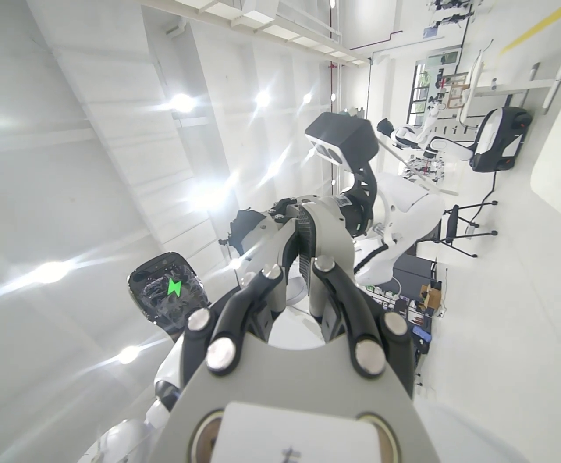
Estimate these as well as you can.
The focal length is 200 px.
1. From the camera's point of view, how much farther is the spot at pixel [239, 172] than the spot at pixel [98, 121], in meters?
2.06
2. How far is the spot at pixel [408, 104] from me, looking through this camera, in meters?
7.08
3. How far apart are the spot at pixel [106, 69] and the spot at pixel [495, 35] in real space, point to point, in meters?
6.97
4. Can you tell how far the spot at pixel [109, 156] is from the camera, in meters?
3.83
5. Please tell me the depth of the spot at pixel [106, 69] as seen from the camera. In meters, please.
3.60
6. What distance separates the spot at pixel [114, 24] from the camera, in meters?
3.59
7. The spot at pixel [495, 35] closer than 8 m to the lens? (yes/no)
yes
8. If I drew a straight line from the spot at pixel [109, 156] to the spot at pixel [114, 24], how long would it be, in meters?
2.41
